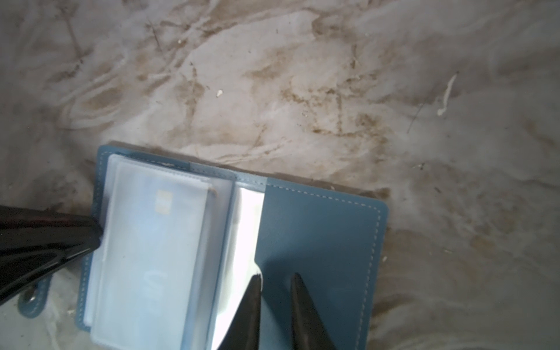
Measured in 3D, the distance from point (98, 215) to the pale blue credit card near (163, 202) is 49 millimeters.
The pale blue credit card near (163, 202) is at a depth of 103 millimeters.
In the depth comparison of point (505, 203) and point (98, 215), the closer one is point (505, 203).
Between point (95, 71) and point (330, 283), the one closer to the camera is point (330, 283).
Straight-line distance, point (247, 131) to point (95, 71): 101 millimeters.
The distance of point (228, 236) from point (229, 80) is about 77 millimeters.
